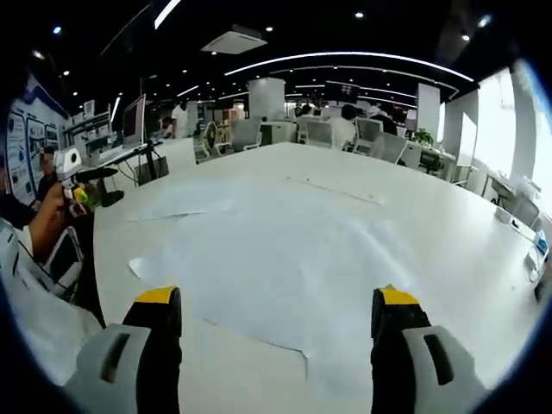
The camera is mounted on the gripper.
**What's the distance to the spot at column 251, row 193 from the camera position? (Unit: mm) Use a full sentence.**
Along the camera's viewing axis, the spot at column 251, row 193 is 466mm out.

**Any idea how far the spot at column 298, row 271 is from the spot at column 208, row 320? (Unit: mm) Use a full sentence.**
A straight line from the spot at column 298, row 271 to the spot at column 208, row 320 would be 137mm long.

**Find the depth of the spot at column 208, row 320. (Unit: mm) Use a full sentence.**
The camera depth at the spot at column 208, row 320 is 172mm.

